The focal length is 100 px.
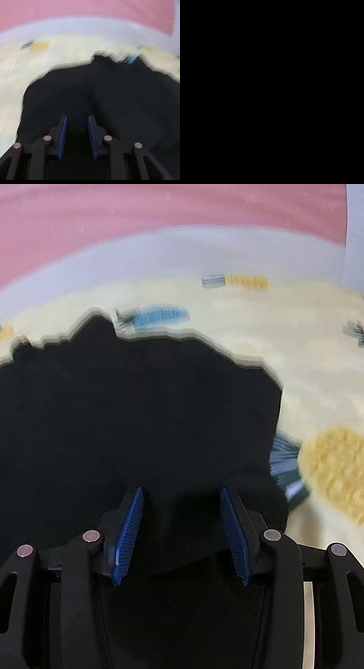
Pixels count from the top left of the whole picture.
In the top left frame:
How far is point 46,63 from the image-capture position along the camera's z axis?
1.184 feet

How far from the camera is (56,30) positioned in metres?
0.533

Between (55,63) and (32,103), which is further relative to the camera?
(55,63)

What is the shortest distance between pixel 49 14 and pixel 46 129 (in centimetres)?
63.4

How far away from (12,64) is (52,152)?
44.4 cm

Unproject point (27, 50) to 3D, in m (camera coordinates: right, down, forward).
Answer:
(-0.315, -0.209, 0.430)

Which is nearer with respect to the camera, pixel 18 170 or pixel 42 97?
pixel 18 170

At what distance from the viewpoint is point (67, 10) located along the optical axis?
1.519 feet

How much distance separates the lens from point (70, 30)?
21.67 inches

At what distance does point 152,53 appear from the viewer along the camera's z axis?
0.604 meters

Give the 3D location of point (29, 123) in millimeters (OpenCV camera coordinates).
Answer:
(-89, 50, 129)

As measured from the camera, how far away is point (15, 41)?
49.6 cm

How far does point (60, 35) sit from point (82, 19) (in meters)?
0.169

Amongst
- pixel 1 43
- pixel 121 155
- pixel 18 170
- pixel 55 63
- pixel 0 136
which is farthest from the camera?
pixel 1 43

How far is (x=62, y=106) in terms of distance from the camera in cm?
15.8

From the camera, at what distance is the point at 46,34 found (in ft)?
1.740

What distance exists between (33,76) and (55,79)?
144mm
